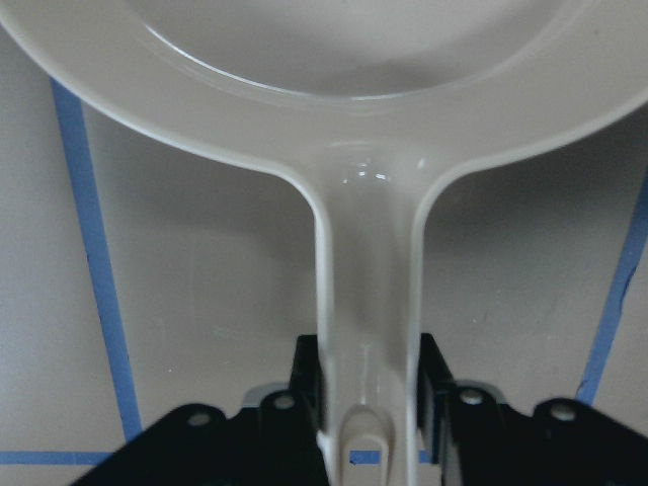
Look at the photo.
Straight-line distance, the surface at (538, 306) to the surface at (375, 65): 0.135 m.
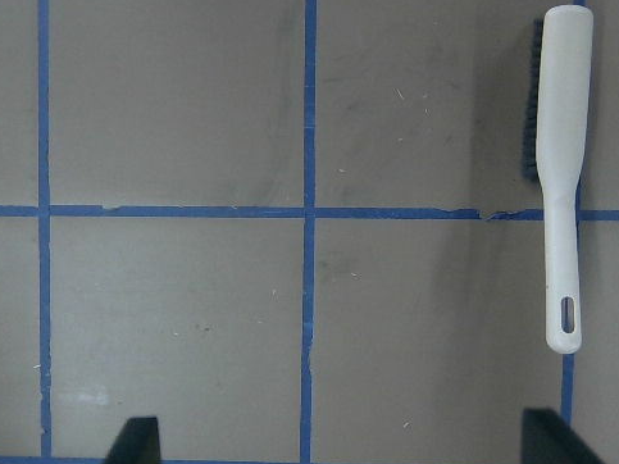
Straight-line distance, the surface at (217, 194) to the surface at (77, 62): 0.174 m.
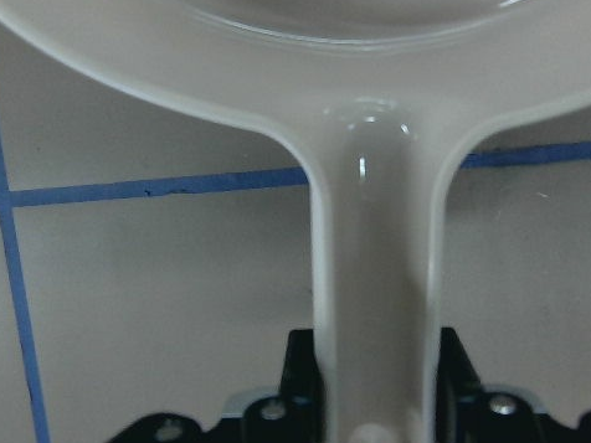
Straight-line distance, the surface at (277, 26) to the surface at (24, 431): 0.335 m.
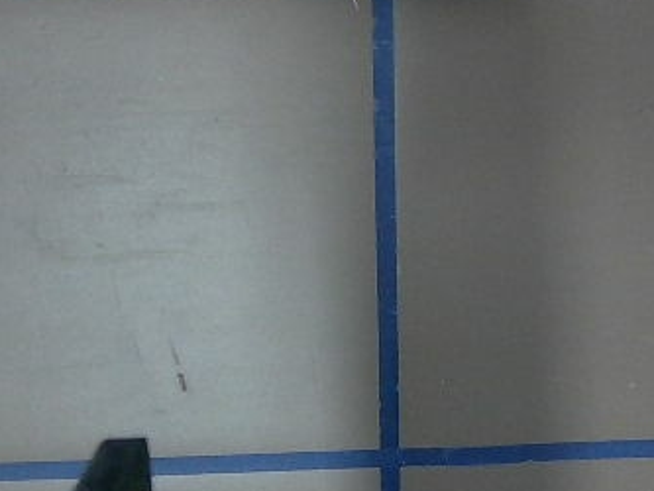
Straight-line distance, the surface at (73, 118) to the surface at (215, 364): 0.136 m.
